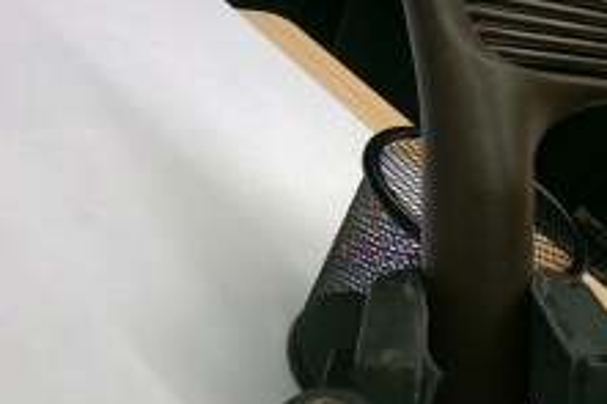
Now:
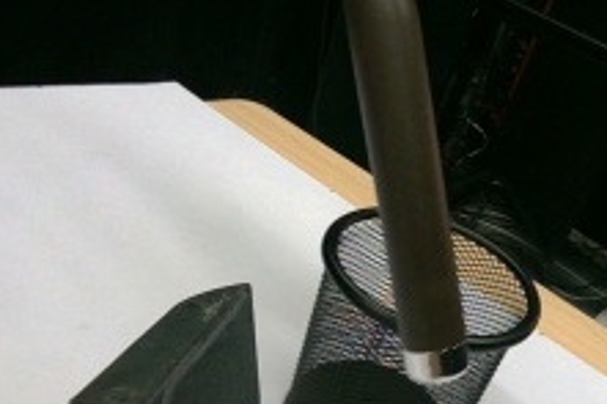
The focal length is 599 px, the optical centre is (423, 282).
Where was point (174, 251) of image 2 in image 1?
[188, 153]
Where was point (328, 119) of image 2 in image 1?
[353, 51]
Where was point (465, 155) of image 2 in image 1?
hidden
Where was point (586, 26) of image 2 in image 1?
out of view
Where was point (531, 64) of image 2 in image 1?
hidden
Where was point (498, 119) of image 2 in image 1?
hidden
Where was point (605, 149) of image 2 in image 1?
out of view
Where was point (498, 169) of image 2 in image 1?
hidden
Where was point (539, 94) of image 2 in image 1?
hidden
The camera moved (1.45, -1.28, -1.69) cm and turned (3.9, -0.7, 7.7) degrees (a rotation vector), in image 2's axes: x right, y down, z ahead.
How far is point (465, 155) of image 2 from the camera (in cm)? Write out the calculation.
Same point in image 1: hidden, so can't triangulate
Estimated depth ~ 202.9 cm
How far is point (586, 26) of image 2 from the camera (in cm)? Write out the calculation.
Same point in image 1: out of view, so can't triangulate
Estimated depth ~ 153.9 cm
